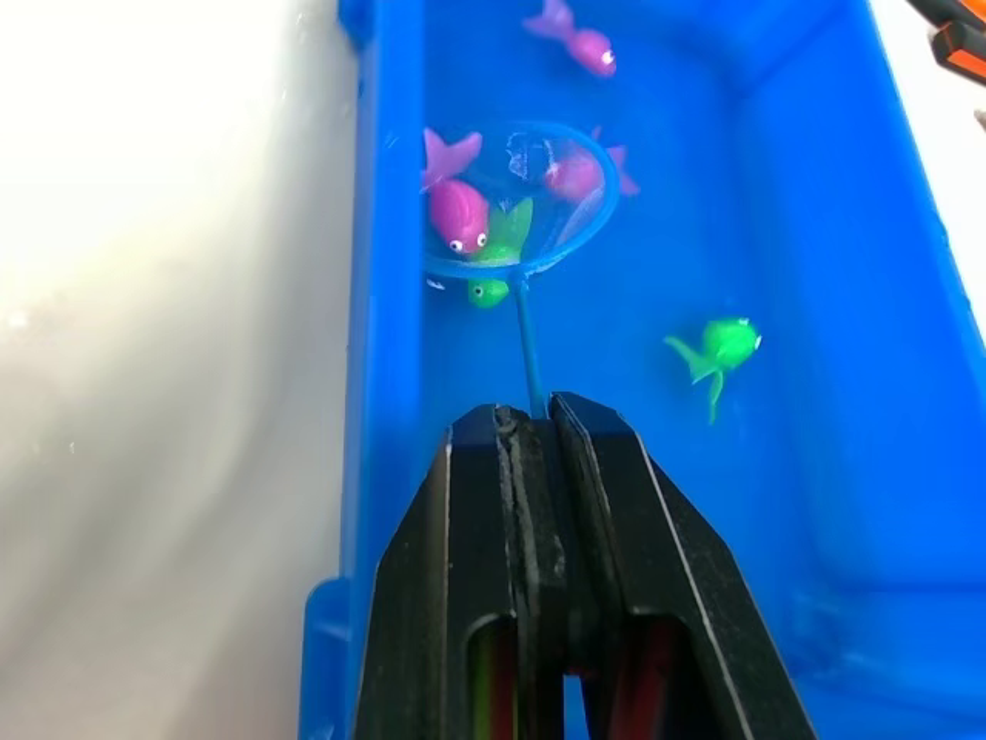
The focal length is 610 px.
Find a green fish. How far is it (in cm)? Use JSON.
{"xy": [731, 339], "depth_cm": 22.0}
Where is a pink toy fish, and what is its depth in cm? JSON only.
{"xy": [456, 207], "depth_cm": 17.9}
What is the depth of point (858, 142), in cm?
23.5
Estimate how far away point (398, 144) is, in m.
0.131
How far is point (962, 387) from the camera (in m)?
0.197
